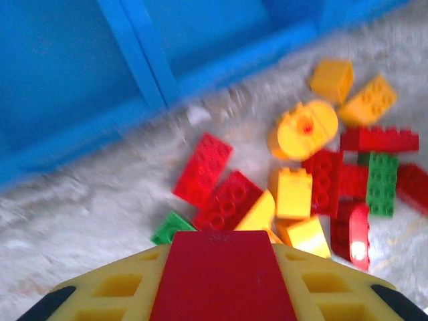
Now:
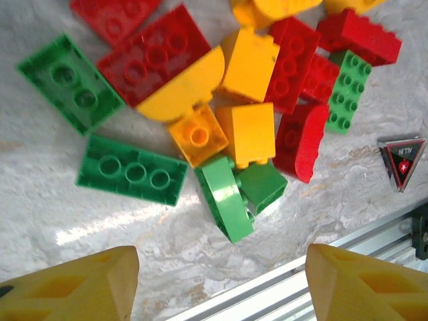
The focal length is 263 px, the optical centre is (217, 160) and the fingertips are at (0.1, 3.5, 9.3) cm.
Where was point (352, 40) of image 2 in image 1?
[370, 149]
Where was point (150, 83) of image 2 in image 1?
[227, 227]
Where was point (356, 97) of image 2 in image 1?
[391, 186]
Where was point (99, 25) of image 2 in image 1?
[189, 197]
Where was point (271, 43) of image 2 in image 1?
[304, 175]
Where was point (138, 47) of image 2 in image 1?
[215, 205]
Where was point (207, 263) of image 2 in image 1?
out of view
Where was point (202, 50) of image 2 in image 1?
[256, 194]
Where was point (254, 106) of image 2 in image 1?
[304, 224]
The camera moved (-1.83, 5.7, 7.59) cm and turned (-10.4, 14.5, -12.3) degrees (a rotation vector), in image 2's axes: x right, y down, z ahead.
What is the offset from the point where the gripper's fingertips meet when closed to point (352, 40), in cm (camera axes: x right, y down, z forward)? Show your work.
Match in image 1: (370, 149)
Lens distortion: small
Corrected for the turn = (370, 149) rotated by (10.4, -14.5, 12.3) degrees = (296, 128)
Shift in y = 128 - 40 = 88 px
Pixels from centre = 128 - 160 = -32 px
Depth = (focal length * move down - pixels from centre * move ahead) / shift = (263 * 5.7 - (-32) * 7.59) / 88 = (1499.1 - (-242.88)) / 88 = 1741.98 / 88 = 19.8 cm
Right of the camera: about 10.3 cm
Down from the camera: about -9.2 cm
From the fingertips = (right, down, depth) - fingertips = (10.3, -9.2, 19.8) - (0.1, 3.5, 9.3) = (10.2, -12.7, 10.5) cm
Is that point where the fingertips would close? no
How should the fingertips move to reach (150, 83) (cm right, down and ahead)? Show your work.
Match in image 1: (227, 227)
Lens distortion: small
Corrected for the turn = (227, 227) rotated by (10.4, -14.5, 12.3) degrees = (151, 173)
Shift in y = 173 - 83 = 90 px
Pixels from centre = 173 - 160 = 13 px
Depth = (focal length * move down - pixels from centre * move ahead) / shift = (263 * 5.7 - 13 * 7.59) / 90 = (1499.1 - 98.67) / 90 = 1400.43 / 90 = 15.6 cm
Right of the camera = (x - centre x) * depth / focal length = (150 - 217) * 15.6 / 263 = -4.0 cm
Down from the camera = (y - centre y) * depth / focal length = (83 - 160) * 15.6 / 263 = -4.6 cm
From the fingertips = (right, down, depth) - fingertips = (-4.0, -4.6, 15.6) - (0.1, 3.5, 9.3) = (-4.1, -8.1, 6.3) cm
Is that point where the fingertips would close? no
